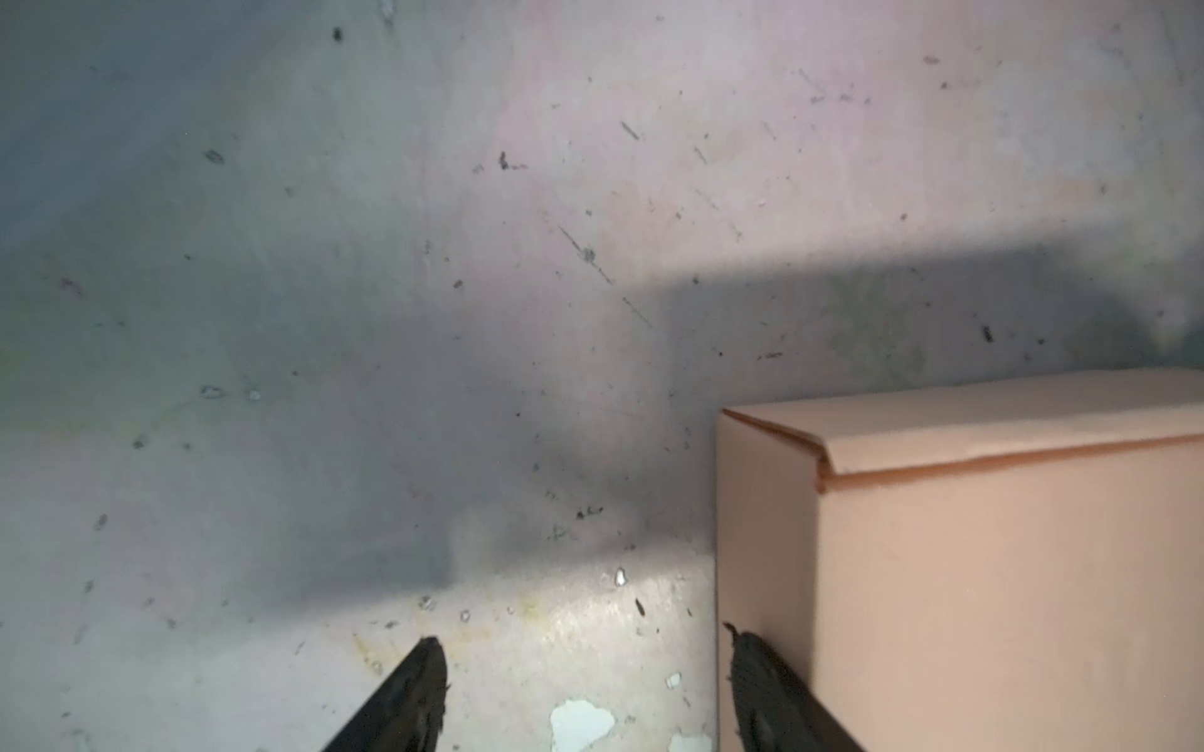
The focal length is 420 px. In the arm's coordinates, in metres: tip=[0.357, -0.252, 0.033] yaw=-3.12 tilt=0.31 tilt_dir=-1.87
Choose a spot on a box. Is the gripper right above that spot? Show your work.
Box: at (967, 536)
Going straight down, the gripper lands at: (581, 587)
Gap right in the image ≈ 0.069 m
Gap up in the image ≈ 0.030 m
Image right, in the arm's axes = (cos(yaw), sin(yaw)) = (cos(-3.12), sin(-3.12)) = (-1.000, -0.022)
Image up, in the arm's axes = (-sin(yaw), cos(yaw)) = (0.022, -1.000)
Move = gap right × image right + gap up × image up = 0.069 × (-1.000, -0.022) + 0.030 × (0.022, -1.000) = (-0.068, -0.032) m
Target = tip + move = (0.357, -0.252) + (-0.068, -0.032) = (0.289, -0.284) m
Distance to move = √((-0.068)² + (-0.032)²) = 0.075 m
Lined up (within 0.02 m)? 0.075 ≥ 0.02, so no
